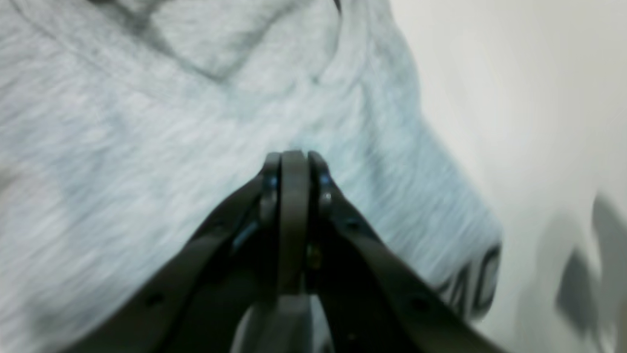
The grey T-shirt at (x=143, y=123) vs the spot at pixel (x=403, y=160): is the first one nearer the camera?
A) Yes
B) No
A

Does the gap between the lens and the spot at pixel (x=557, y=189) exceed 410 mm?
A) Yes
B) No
B

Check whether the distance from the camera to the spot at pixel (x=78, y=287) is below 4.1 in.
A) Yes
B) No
B

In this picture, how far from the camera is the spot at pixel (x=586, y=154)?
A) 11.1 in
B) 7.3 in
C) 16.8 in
A

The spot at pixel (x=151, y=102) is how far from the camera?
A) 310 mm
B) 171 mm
B

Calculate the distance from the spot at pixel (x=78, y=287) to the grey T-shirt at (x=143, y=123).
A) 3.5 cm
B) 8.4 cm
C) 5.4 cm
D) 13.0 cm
B

